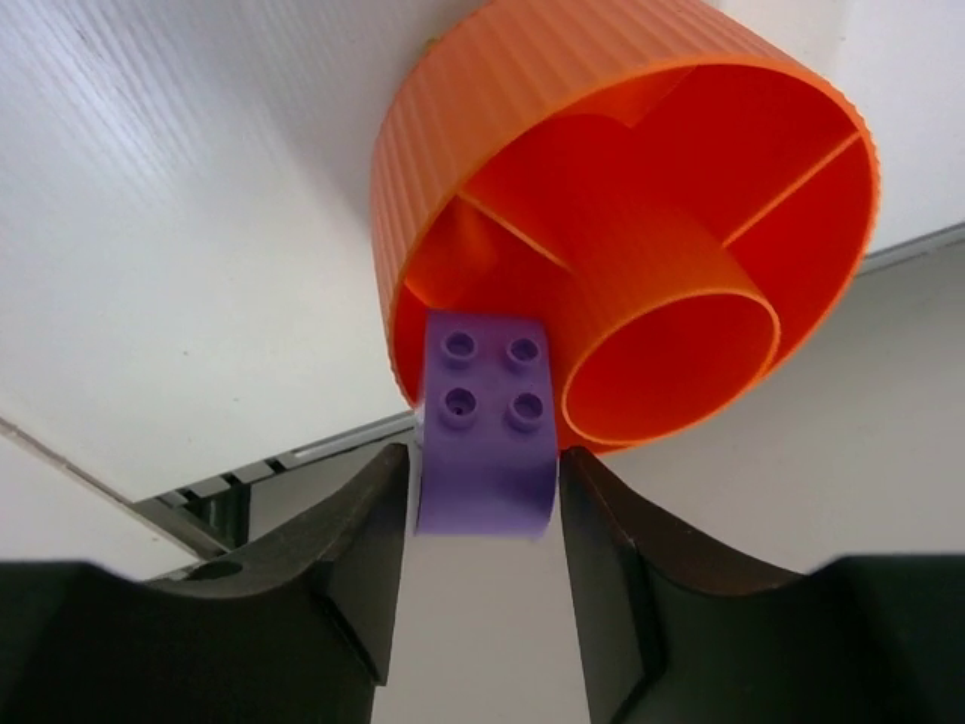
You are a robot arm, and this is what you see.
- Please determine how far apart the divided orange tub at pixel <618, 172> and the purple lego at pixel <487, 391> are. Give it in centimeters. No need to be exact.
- 8 centimeters.
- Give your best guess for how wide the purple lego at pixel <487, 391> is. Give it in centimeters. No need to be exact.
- 3 centimeters.
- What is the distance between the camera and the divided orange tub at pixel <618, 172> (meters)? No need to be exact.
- 0.17 meters.
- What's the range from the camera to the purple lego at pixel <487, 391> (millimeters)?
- 141 millimeters.
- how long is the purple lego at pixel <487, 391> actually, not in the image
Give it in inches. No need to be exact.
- 2 inches.
